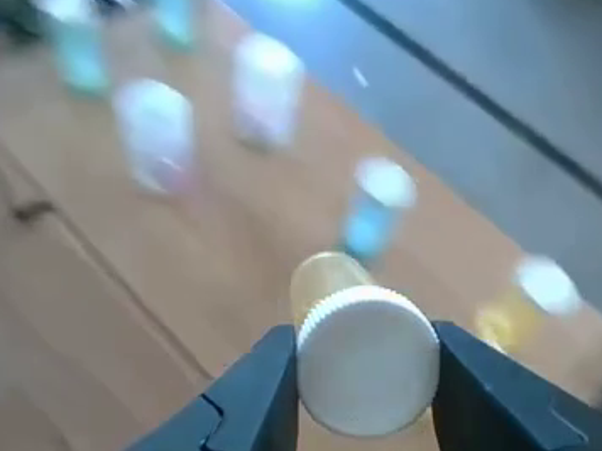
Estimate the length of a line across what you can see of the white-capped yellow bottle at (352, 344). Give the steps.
Physical span: about 2.5 cm
Endpoints: (296, 350), (436, 336)
Apparent span = sqrt((436 - 296)^2 + (350 - 336)^2) = 141 px
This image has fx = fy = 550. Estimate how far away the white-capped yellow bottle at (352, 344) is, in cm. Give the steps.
Distance = focal length * physical span / apparent span = 550 * 2.5 / 141 = 9.8 cm
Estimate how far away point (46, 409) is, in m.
0.388
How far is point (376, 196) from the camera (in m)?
0.269
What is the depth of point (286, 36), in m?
1.918
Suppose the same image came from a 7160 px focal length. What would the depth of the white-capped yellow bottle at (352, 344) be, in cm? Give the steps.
Distance = focal length * physical span / apparent span = 7160 * 2.5 / 141 = 127.0 cm
